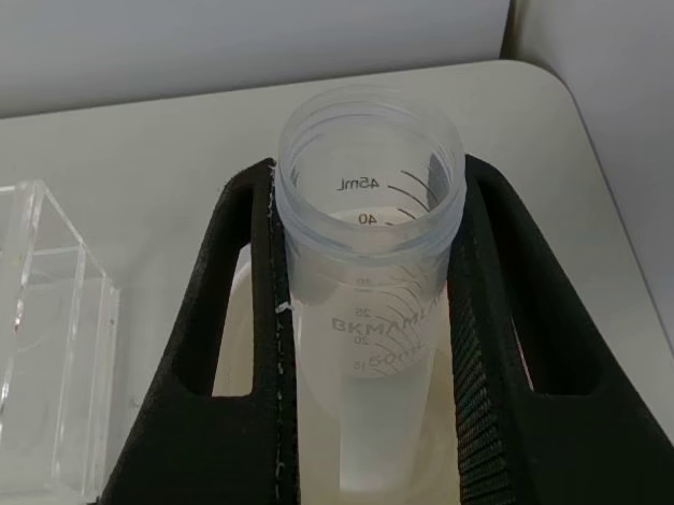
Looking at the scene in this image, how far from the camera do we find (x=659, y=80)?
0.737ft

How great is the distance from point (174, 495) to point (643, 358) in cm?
21.4

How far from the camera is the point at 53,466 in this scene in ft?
0.763

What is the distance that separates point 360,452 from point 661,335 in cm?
15.1

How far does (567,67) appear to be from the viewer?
30.2cm

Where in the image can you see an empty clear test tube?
[366,289]

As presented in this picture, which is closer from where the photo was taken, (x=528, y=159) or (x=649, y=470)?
(x=649, y=470)

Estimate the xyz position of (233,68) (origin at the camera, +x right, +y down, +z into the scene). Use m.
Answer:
(-0.050, -0.088, 0.329)

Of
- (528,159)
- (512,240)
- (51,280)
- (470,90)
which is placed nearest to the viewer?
(512,240)

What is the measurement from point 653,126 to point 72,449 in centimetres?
22.3

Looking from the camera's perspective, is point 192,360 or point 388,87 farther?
point 388,87

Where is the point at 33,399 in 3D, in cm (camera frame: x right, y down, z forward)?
(-10.4, 5.0, 23.8)

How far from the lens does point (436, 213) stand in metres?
0.109

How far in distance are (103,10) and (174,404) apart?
0.256 meters

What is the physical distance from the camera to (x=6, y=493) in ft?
0.767

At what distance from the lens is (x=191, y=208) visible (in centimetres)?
28.8

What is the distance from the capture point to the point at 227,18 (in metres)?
0.305

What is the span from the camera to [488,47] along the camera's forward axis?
0.337 meters
